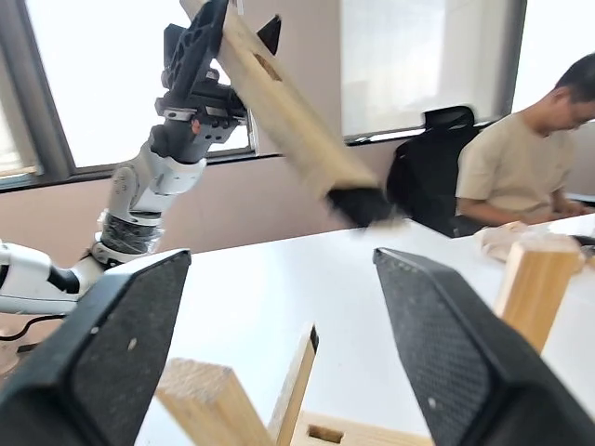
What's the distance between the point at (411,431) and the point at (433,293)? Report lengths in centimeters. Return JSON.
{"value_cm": 32.6}
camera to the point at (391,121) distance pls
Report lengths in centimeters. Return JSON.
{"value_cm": 161.8}
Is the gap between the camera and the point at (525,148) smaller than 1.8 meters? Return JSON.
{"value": true}
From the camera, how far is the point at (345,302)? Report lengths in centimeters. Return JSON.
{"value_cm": 54.7}
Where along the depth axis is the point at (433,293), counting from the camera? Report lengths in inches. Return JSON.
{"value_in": 2.6}
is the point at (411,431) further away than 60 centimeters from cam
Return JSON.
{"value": false}
